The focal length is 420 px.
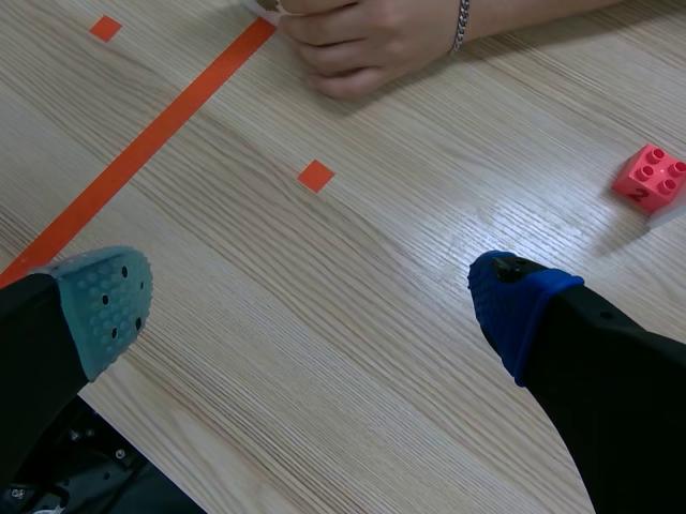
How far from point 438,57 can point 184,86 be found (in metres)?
0.192

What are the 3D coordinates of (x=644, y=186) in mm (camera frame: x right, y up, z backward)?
(198, 46, -278)

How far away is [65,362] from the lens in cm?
8.4

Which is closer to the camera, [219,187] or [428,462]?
[428,462]

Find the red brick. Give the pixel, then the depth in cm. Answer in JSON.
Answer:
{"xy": [653, 177], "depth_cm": 27.8}

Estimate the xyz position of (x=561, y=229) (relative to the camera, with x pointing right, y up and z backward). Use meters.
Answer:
(0.147, 0.018, -0.291)

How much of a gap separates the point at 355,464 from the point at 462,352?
0.308 ft

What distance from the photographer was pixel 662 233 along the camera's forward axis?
0.957ft

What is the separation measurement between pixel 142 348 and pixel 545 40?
37.9 centimetres

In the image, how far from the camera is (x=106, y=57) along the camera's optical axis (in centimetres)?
32.3

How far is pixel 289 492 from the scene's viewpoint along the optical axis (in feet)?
0.791

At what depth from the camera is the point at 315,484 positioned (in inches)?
9.55

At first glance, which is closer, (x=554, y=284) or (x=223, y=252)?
(x=554, y=284)

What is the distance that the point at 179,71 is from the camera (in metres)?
0.320

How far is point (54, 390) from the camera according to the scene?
8.2cm

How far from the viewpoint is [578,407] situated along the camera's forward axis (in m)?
0.079

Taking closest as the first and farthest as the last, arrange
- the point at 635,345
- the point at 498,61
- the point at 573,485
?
the point at 635,345, the point at 573,485, the point at 498,61

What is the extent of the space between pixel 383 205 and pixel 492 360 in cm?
12.5
